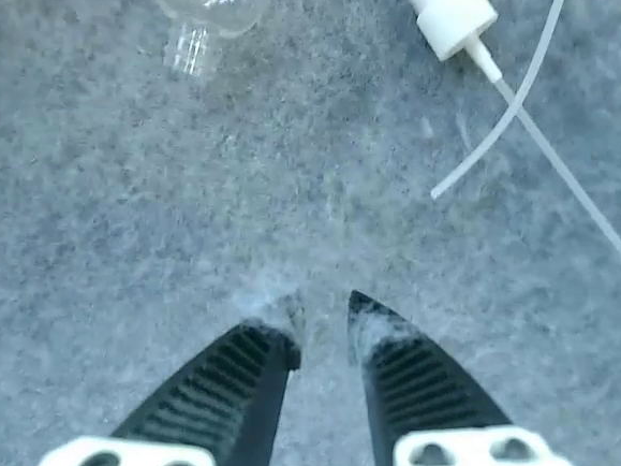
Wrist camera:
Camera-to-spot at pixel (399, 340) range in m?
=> approximately 0.111 m
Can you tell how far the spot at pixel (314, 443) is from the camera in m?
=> approximately 0.221 m
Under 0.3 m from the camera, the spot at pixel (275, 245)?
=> yes
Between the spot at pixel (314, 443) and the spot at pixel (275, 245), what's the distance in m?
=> approximately 0.093 m
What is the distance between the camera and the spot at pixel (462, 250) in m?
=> approximately 0.196 m
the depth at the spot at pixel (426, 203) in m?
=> approximately 0.194 m
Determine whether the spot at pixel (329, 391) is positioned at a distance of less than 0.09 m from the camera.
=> no
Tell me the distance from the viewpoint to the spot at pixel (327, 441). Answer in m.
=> approximately 0.220 m
